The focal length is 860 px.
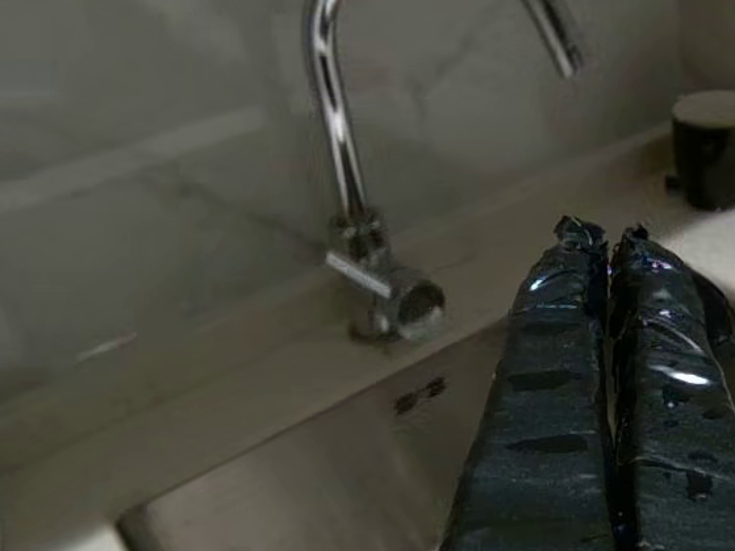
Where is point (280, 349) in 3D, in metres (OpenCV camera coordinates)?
(-0.069, 0.061, 0.735)

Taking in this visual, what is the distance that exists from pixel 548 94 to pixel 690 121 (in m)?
0.14

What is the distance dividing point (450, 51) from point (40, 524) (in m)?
0.49

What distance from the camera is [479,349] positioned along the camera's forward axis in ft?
2.36

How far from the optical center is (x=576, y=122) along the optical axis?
847 millimetres

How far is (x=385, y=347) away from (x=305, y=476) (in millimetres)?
121

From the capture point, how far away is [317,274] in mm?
745

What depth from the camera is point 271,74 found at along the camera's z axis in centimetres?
68.2

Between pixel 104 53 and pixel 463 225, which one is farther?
pixel 463 225

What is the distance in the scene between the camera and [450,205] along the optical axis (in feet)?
2.65

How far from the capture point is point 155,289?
693mm

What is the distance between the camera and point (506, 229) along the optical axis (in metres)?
0.82

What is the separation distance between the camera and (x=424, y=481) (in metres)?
0.75

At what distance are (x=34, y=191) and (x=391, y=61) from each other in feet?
0.95

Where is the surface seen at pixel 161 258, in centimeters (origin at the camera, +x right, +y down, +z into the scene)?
(-15.1, -1.2, 68.4)

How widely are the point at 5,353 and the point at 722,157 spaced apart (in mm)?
611

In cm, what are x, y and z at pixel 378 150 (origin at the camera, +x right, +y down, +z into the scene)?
(1.2, -10.7, 75.0)

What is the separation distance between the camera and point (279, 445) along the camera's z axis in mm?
667

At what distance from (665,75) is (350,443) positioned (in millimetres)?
507

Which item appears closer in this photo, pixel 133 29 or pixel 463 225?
pixel 133 29
